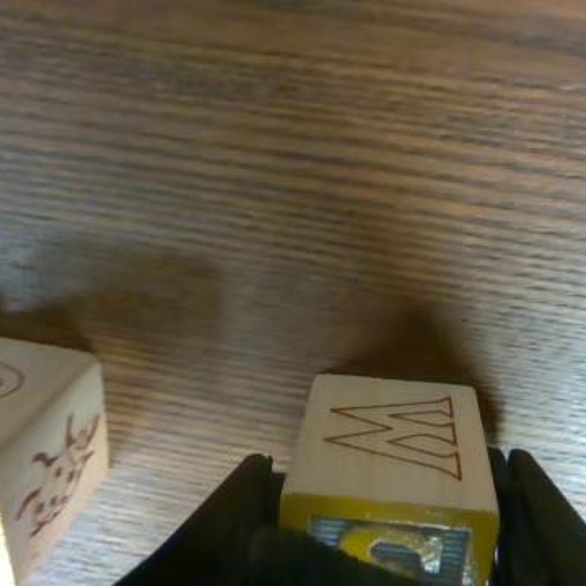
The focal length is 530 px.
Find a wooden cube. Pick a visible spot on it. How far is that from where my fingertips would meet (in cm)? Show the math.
Where the fingertips would meet: at (352, 485), depth ~ 9.5 cm
Wooden cube: at (388, 490), depth ~ 7.2 cm
Ahead = object depth - fingertip depth = 7.2 - 9.5 = -2.3 cm
Right of the fingertips ~ 0.5 cm
Down from the fingertips ~ -0.7 cm
Straight-line distance = sqrt(ahead**2 + right**2 + down**2) = sqrt((-2.3)**2 + 0.5**2 + (-0.7)**2) = 2.5 cm
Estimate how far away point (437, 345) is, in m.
0.095
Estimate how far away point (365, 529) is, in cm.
7.3
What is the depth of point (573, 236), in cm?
8.5
